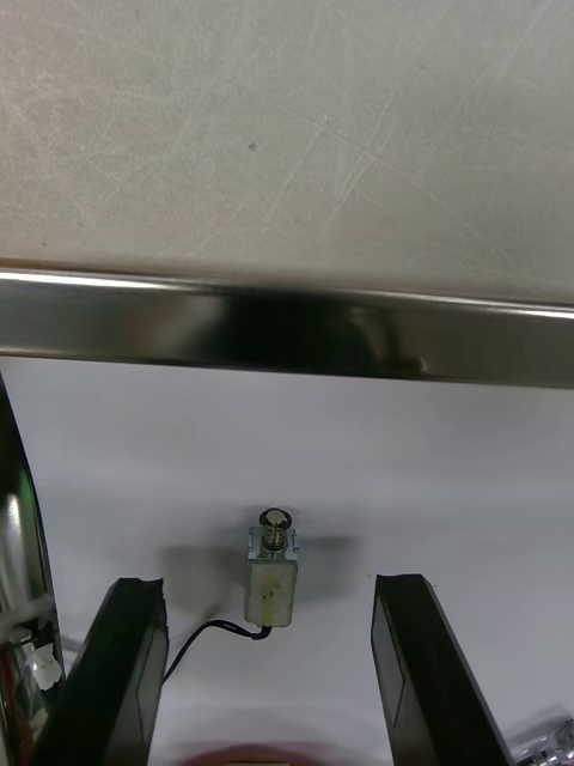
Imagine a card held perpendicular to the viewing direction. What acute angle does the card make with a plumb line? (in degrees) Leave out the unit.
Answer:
67
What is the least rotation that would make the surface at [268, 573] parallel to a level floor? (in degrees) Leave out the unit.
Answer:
4
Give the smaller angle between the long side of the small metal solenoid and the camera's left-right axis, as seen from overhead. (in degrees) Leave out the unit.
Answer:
86
